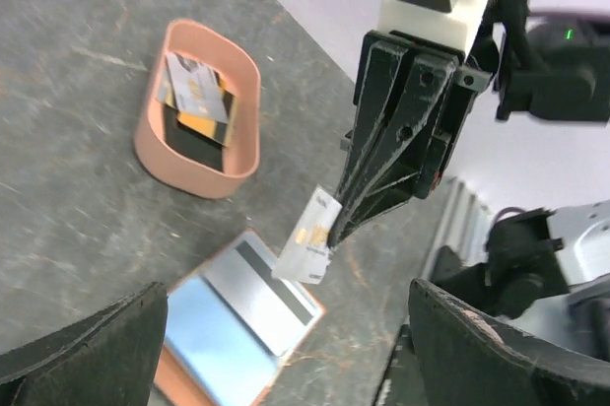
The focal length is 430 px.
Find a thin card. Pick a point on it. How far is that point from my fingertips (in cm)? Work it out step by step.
Where the fingertips would meet: at (285, 291), depth: about 14.9 cm
Thin card: at (304, 260), depth: about 26.2 cm
Ahead = object depth - fingertip depth = 26.2 - 14.9 = 11.3 cm
Right of the fingertips: about 1.0 cm
Down from the fingertips: about -0.5 cm
Total distance = sqrt(ahead^2 + right^2 + down^2) = sqrt(11.3^2 + 1.0^2 + (-0.5)^2) = 11.4 cm
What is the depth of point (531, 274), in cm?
40.7
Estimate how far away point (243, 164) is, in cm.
39.8
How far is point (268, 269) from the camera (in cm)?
35.3
